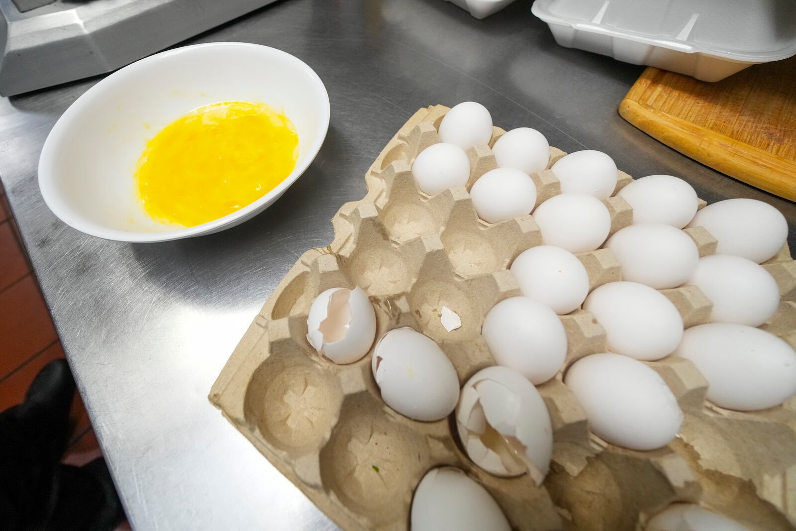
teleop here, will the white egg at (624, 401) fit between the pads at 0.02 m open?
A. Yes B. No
B
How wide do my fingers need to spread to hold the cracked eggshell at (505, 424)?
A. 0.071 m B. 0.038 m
B
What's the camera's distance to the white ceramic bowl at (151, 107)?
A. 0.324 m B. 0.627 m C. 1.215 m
A
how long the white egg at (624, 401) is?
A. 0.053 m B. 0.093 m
A
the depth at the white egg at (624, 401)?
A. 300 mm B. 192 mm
B
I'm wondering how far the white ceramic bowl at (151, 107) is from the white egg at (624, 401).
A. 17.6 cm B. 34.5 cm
B
